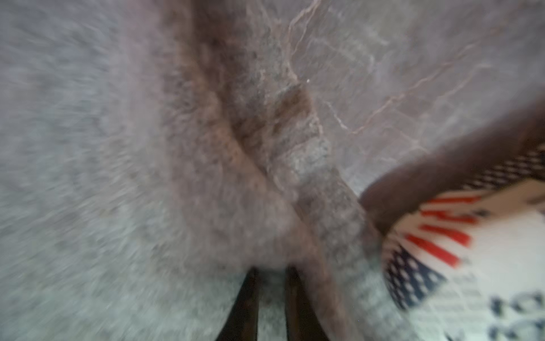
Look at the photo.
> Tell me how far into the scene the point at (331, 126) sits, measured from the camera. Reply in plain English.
From the viewpoint of this photo, the point at (331, 126) is 96 millimeters away.
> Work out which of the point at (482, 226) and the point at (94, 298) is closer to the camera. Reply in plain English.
In this photo, of the point at (482, 226) and the point at (94, 298), the one closer to the camera is the point at (482, 226).
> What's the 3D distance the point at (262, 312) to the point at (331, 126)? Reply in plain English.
The direct distance between the point at (262, 312) and the point at (331, 126) works out to 92 millimeters.
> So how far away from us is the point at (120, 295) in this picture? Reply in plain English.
Measured from the camera, the point at (120, 295) is 92 millimeters away.
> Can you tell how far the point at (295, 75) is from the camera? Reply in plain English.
The depth at the point at (295, 75) is 93 millimeters.
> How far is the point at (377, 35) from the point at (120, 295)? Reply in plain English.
The Euclidean distance from the point at (377, 35) to the point at (120, 295) measures 168 millimeters.
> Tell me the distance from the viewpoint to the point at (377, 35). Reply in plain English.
The point at (377, 35) is at a depth of 89 millimeters.
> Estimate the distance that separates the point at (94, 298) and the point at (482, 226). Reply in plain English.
The point at (482, 226) lies at a distance from the point at (94, 298) of about 164 millimeters.
